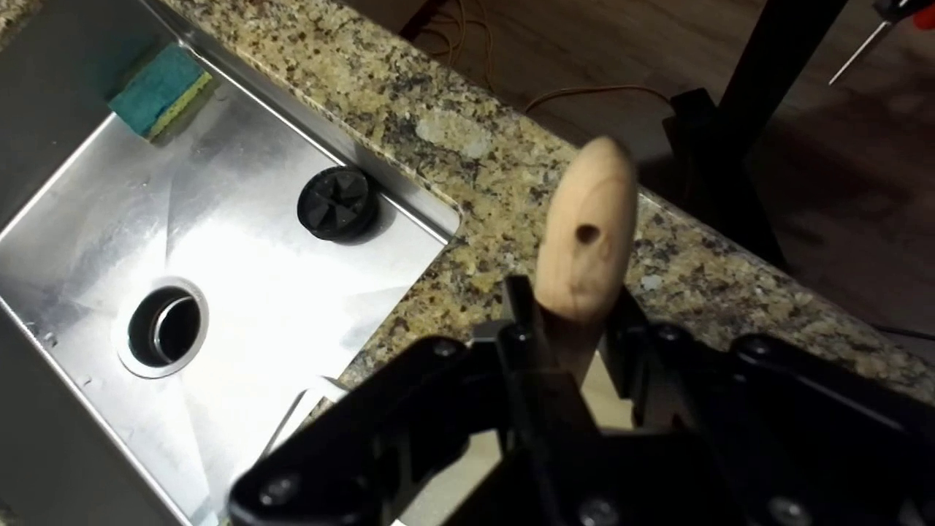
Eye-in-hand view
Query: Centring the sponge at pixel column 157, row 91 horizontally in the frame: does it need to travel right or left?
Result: right
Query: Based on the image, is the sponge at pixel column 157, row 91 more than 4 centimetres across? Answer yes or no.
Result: yes
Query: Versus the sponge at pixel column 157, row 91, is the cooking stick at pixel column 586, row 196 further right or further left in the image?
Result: right
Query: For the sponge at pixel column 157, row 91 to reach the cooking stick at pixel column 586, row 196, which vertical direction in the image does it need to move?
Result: down
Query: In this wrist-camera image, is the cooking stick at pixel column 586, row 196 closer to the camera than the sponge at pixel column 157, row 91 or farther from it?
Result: closer
